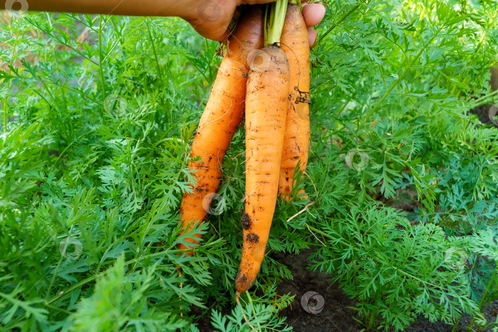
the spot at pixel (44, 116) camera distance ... 41.2 cm
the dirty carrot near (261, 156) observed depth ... 33.5 cm
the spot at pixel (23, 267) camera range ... 23.8 cm
